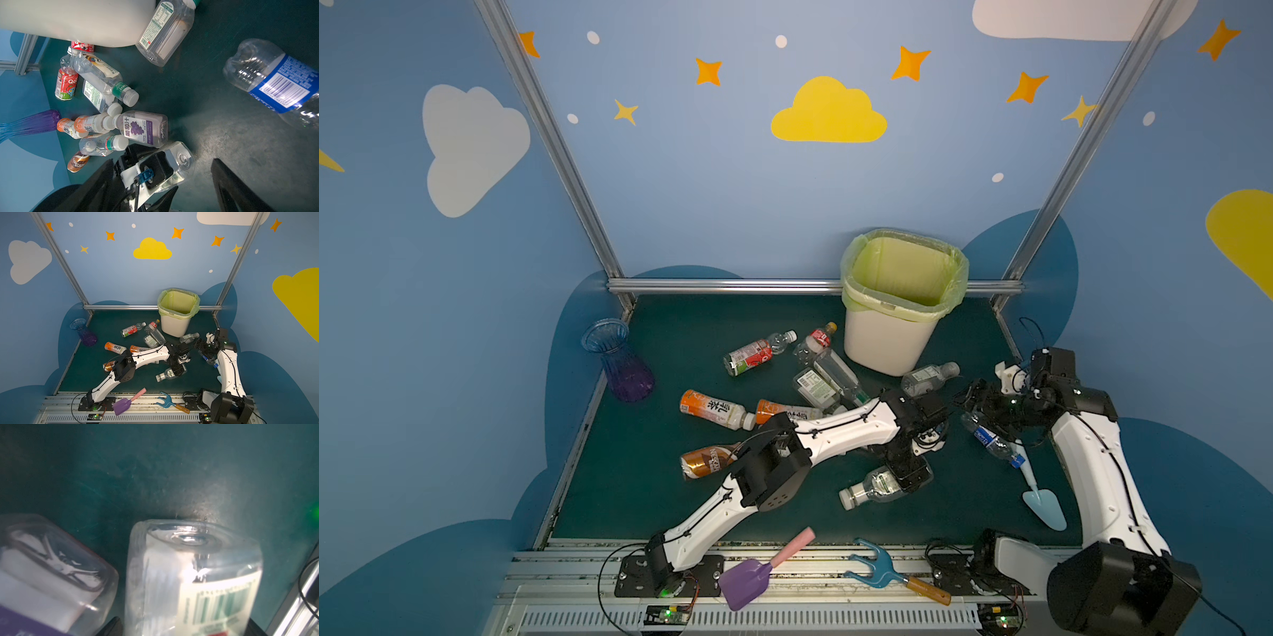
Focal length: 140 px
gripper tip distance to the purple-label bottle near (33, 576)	7.8 cm
